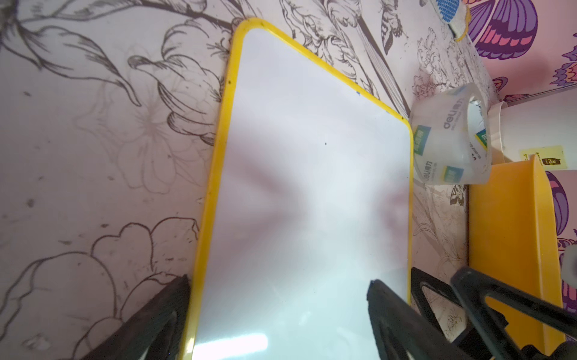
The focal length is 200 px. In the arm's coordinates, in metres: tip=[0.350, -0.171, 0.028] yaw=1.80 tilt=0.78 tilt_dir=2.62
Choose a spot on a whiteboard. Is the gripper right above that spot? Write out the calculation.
Whiteboard: pixel (305, 230)
Going straight down, the gripper lands at: (258, 275)
Offset right in the image: about 0.033 m
Offset up in the image: about 0.020 m
Image right, in the arm's axes = (cos(yaw), sin(yaw)) = (cos(1.80), sin(1.80)) = (-0.227, 0.974)
Image up, in the arm's axes = (-sin(yaw), cos(yaw)) = (-0.974, -0.227)
Move = offset right * image right + offset up * image up = 0.033 * (-0.227, 0.974) + 0.020 * (-0.974, -0.227) = (-0.027, 0.028) m
Target = tip + move = (0.350, -0.171) + (-0.027, 0.028) = (0.323, -0.143) m
Length of the move = sqrt((-0.027)^2 + 0.028^2) = 0.039 m
Lined up (within 0.02 m)? 0.039 >= 0.02, so no
